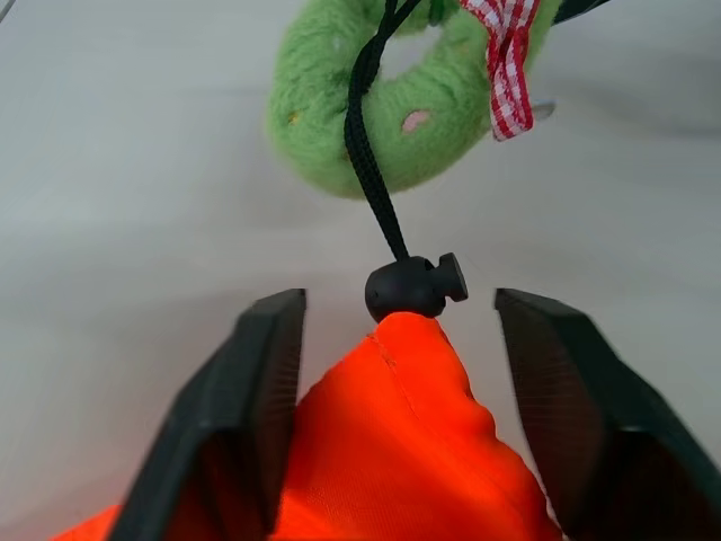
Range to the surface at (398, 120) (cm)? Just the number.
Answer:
9.7
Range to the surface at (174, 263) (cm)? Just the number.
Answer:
13.6
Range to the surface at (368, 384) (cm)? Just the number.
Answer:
8.2
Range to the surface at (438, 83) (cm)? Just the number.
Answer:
9.6
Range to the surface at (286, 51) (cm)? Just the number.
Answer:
10.3
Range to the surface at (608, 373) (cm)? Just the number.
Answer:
6.8
